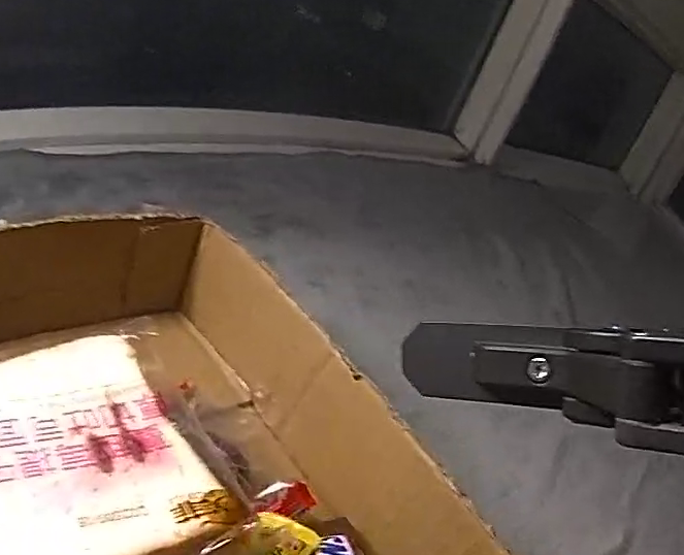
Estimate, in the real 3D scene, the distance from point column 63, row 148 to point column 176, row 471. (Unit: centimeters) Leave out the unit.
37
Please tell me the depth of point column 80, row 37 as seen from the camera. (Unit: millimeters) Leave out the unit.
458
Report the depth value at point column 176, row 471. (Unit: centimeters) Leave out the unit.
19
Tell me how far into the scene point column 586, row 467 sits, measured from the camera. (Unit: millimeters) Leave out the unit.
397
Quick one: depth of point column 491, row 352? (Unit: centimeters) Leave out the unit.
14
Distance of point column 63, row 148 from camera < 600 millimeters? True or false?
true
